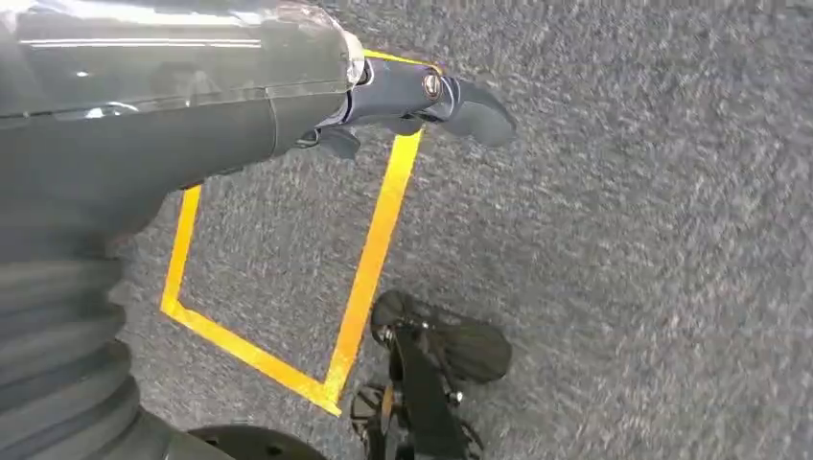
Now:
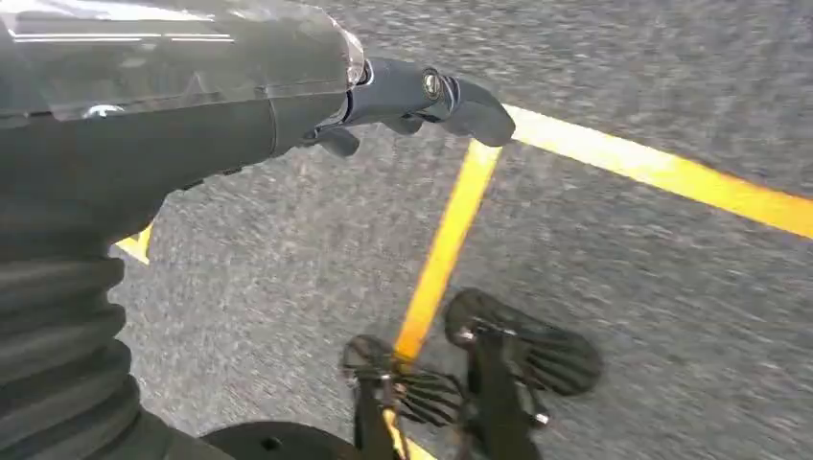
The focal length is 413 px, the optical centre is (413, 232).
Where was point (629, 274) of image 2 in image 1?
[530, 267]
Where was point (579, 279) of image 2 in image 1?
[488, 273]
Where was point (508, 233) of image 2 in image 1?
[424, 233]
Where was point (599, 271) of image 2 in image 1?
[505, 265]
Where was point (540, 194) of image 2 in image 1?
[451, 196]
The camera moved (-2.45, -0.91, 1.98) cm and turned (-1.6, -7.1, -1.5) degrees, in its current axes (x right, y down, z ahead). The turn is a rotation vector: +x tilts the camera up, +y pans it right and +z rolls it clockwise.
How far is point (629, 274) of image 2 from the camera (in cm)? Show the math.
Same point in image 1: (530, 267)
Lens distortion: small
Corrected for the turn = (530, 267) rotated by (1.6, 7.1, 1.5) degrees = (586, 261)
Disparity in x = 586 - 629 = -43 px
Pixels from centre = 586 - 413 = 173 px
Depth = (focal length * move right - pixels from centre * move ahead) / disparity = (413 * (-2.45) - 173 * 1.98) / (-43) = (-1011.85 - 342.54) / (-43) = -1354.39 / (-43) = 31.5 cm
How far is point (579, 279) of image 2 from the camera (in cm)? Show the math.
Same point in image 1: (488, 273)
Lens distortion: small
Corrected for the turn = (488, 273) rotated by (1.6, 7.1, 1.5) degrees = (541, 265)
Disparity in x = 541 - 579 = -38 px
Pixels from centre = 541 - 413 = 128 px
Depth = (focal length * move right - pixels from centre * move ahead) / disparity = (413 * (-2.45) - 128 * 1.98) / (-38) = (-1011.85 - 253.44) / (-38) = -1265.29 / (-38) = 33.3 cm
